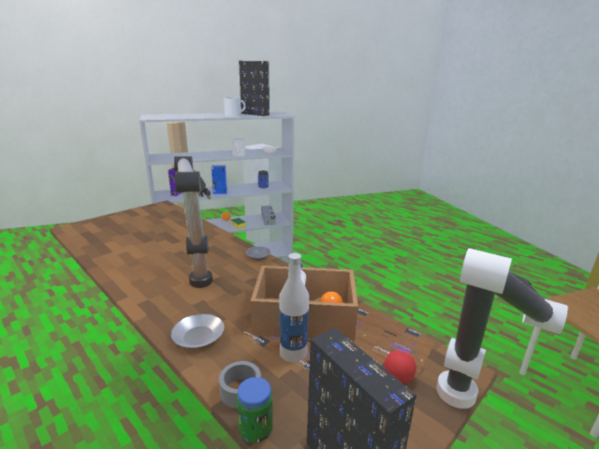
i need the depth for the bottle at pixel (294, 314)
Report lengths in m. Format: JSON
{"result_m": 0.93}
Q: distance between the bowl at pixel (258, 253) and the box at pixel (354, 398)? Report lengths in m. Format: JSON
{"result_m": 1.00}
How much distance separates the camera from the bowl at pixel (258, 253)? Report lengths in m. Format: JSON
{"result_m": 1.54}
Work out how far the point at (588, 305) is from the bottle at pixel (294, 314). Report lengths in m. Format: JSON
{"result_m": 1.66}
Can you measure the point at (206, 276) to the point at (99, 235)? Report lengths in m. Format: JSON
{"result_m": 0.71}
From where the camera stands, is the point at (412, 321) or the point at (375, 446) closer? Format: JSON
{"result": "point at (375, 446)"}
Which of the point at (171, 225) and the box at pixel (354, 398) is the camera farther from? Format: JSON
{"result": "point at (171, 225)"}
Give the depth of the point at (588, 305) relative to the camera. Report lengths in m. Format: JSON
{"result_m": 1.79}
